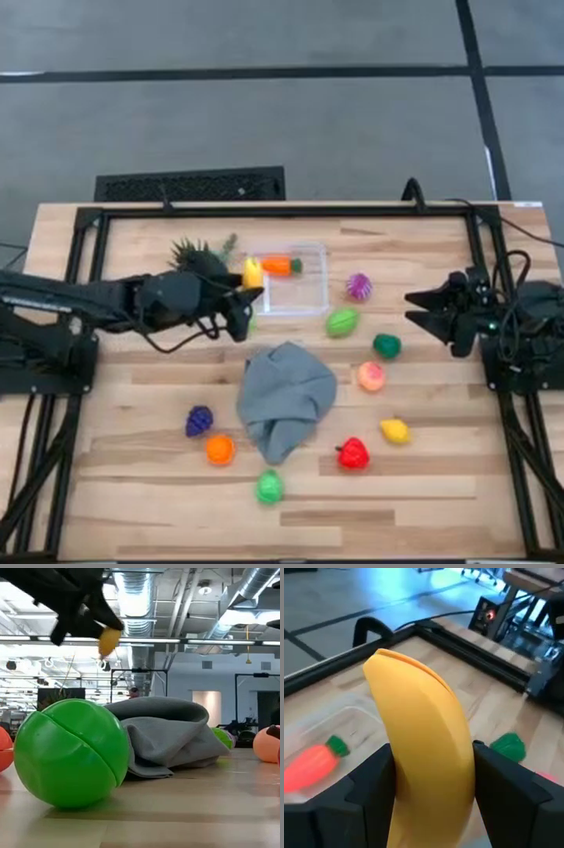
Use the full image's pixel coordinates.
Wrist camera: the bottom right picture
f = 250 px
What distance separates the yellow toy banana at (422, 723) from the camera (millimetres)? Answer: 77 mm.
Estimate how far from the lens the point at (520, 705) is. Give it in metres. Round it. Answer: 0.55 m.
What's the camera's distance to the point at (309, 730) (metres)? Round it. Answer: 0.36 m.
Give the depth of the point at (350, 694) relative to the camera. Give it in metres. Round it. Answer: 0.43 m.
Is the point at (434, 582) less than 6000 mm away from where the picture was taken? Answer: Yep.
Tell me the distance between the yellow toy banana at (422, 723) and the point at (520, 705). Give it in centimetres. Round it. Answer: 51 cm.
